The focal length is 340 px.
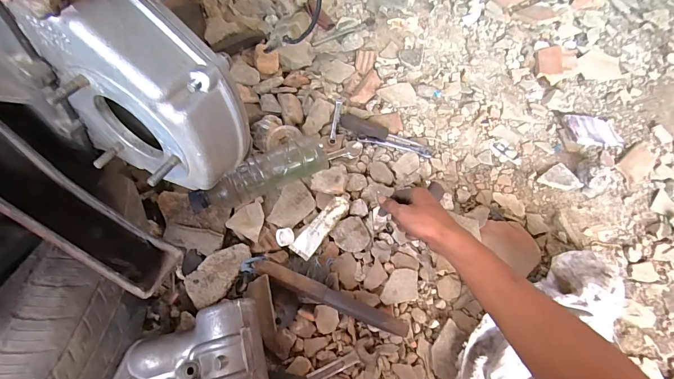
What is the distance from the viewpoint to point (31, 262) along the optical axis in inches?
13.96

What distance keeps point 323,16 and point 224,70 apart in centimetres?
55.3

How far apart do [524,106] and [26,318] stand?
0.811 meters

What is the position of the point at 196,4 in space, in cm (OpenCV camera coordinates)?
(-29.8, -39.2, 71.4)

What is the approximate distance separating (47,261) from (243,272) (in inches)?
9.31

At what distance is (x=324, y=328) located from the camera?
501mm

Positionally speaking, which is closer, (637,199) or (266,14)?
(637,199)

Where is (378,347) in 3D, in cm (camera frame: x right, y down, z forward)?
(6.2, 23.5, 50.3)

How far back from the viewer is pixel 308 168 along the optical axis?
55.6 centimetres

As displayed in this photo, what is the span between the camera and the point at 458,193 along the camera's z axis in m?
0.610

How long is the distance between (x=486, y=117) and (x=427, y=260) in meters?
0.314

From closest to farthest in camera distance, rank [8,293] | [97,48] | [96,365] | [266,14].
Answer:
[97,48] < [8,293] < [96,365] < [266,14]

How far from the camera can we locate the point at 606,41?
2.415 feet

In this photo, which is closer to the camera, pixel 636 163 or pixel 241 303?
pixel 241 303

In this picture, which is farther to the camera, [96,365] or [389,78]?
[389,78]

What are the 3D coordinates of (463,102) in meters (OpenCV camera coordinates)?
(0.253, -0.175, 0.676)

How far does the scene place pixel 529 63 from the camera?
0.703 meters

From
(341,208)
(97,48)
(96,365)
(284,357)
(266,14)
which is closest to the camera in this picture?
(97,48)

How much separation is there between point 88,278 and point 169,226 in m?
0.152

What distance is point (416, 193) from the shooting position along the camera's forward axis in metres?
0.487

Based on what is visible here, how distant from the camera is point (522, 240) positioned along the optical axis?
555 millimetres

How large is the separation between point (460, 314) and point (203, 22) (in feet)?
2.409

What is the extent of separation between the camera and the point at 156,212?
1.746 ft
